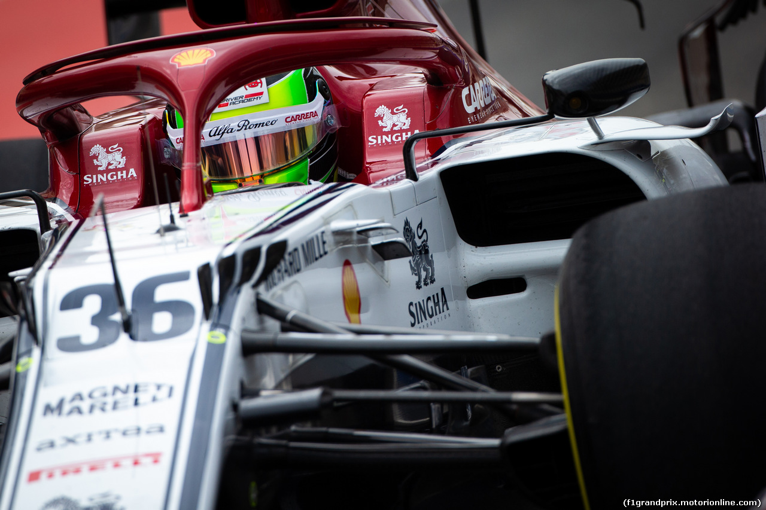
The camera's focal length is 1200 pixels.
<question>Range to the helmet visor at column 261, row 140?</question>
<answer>1.96 m.</answer>
